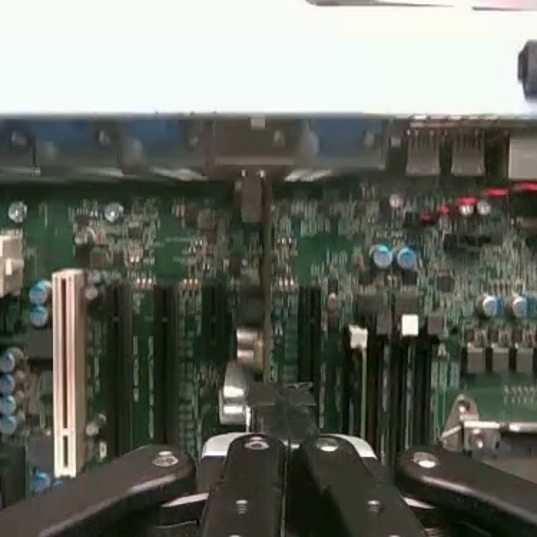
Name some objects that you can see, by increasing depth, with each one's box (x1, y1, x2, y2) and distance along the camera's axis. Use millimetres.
white expansion slot: [52, 269, 87, 477]; 231 mm
black memory slot: [296, 286, 322, 401]; 231 mm
blue capacitor: [369, 243, 394, 271]; 232 mm
blue capacitor: [395, 246, 417, 271]; 233 mm
blue capacitor: [29, 279, 52, 305]; 236 mm
blue capacitor: [29, 305, 50, 329]; 236 mm
black memory slot: [387, 339, 410, 468]; 237 mm
black memory slot: [410, 335, 434, 445]; 239 mm
black memory slot: [341, 328, 365, 437]; 239 mm
black memory slot: [106, 282, 135, 455]; 240 mm
blue capacitor: [30, 470, 53, 494]; 242 mm
black memory slot: [200, 282, 235, 367]; 242 mm
black memory slot: [152, 285, 180, 445]; 242 mm

